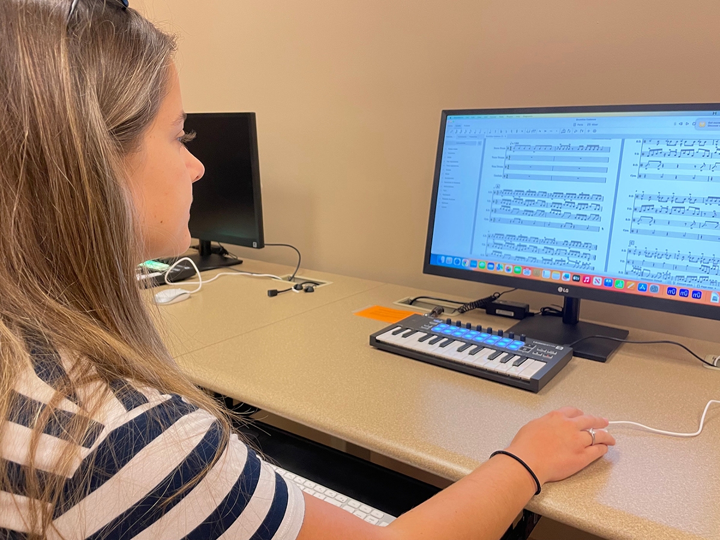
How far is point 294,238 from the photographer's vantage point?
5.87 feet

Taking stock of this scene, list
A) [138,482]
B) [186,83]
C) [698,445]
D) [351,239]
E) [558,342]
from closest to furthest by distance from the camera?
[138,482] → [698,445] → [558,342] → [351,239] → [186,83]

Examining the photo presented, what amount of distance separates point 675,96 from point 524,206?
381 mm

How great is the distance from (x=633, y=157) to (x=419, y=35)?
668 mm

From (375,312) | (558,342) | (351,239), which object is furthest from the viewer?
(351,239)

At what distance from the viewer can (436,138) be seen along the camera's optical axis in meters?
1.40

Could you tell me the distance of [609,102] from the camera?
3.82ft

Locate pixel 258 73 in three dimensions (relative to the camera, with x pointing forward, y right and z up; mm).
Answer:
(1750, -330, 642)

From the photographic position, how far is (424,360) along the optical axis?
968mm

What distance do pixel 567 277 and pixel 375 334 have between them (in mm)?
389

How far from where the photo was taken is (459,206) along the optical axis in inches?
45.9

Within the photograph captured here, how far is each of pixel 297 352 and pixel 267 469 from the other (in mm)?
519

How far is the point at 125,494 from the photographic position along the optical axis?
40 centimetres

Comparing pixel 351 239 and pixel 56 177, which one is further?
pixel 351 239

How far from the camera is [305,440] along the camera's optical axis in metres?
1.06

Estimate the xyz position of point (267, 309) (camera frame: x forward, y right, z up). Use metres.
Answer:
(1.28, -0.22, -0.10)

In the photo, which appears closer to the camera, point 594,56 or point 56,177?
point 56,177

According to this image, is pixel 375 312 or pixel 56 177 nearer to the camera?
pixel 56 177

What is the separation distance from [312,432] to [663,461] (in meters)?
1.20

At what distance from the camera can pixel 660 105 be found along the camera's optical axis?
0.93 meters

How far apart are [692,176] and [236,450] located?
0.87 m

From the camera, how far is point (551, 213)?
1056 mm

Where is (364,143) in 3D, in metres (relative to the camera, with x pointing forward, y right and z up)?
(1.54, 0.01, 0.37)
